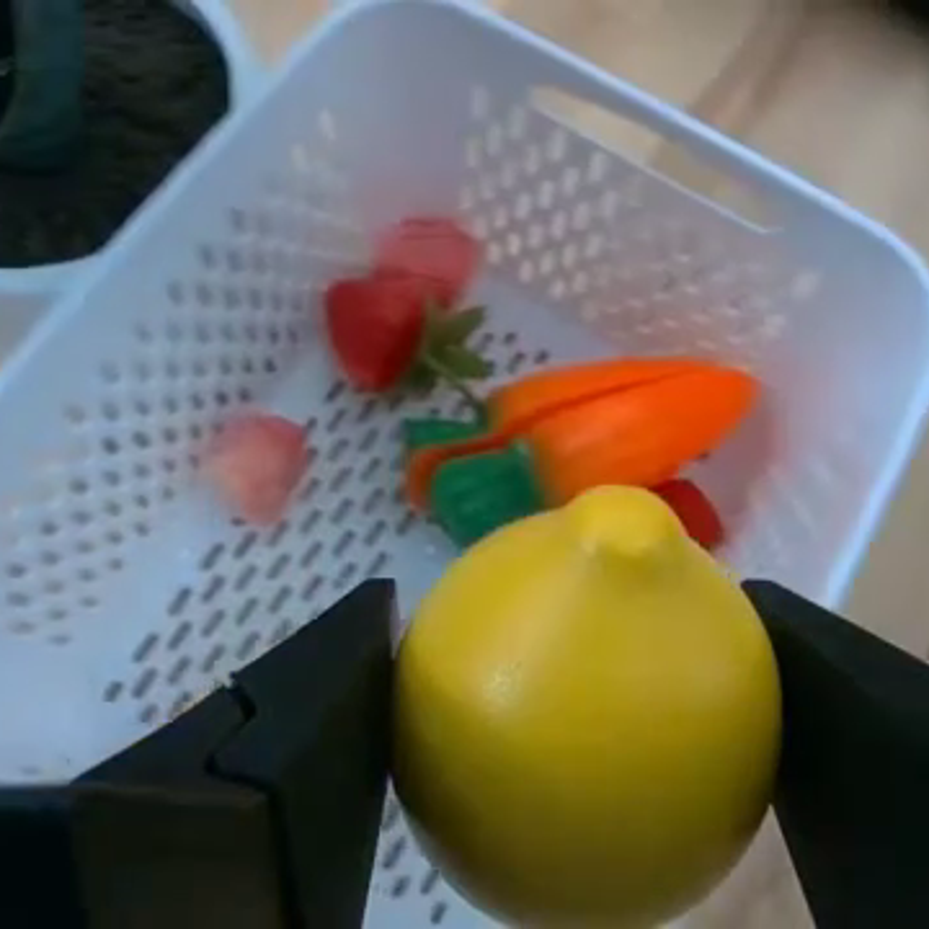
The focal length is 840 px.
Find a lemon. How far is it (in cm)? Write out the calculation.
Pixel: (589, 685)
Edges: (396, 707), (778, 707)
Size in pixels = 778 − 396 = 382 px
Physical size ≈ 3.8 cm
Depth = focal length × physical size / size in pixels = 840 × 3.8 / 382 = 8.4 cm
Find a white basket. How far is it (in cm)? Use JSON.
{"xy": [45, 597], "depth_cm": 20.4}
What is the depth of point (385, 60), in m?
0.217
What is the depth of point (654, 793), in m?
0.075
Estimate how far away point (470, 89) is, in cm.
22.1
